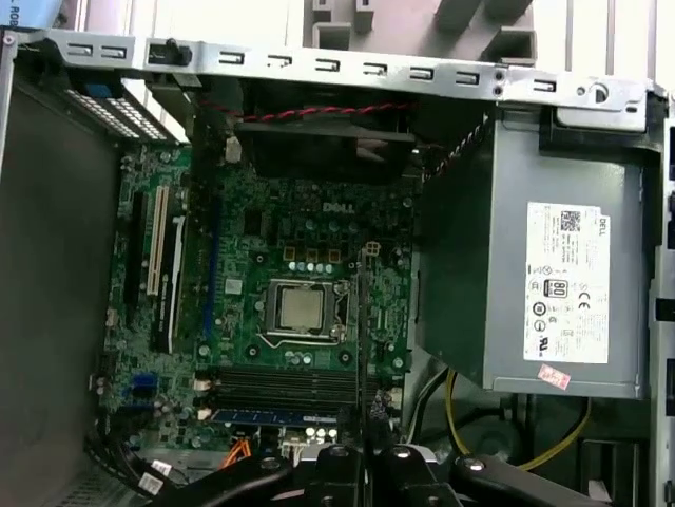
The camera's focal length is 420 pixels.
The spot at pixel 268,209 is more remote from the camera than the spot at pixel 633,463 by 14.3 cm.
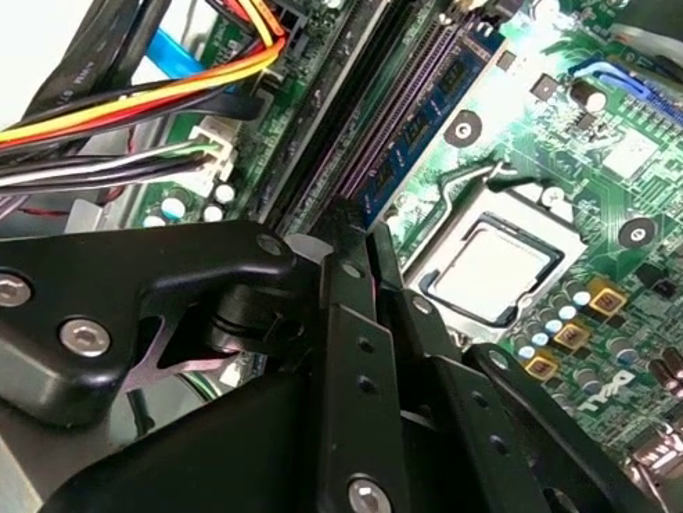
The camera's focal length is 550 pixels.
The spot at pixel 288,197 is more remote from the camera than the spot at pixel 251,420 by 10.2 cm.
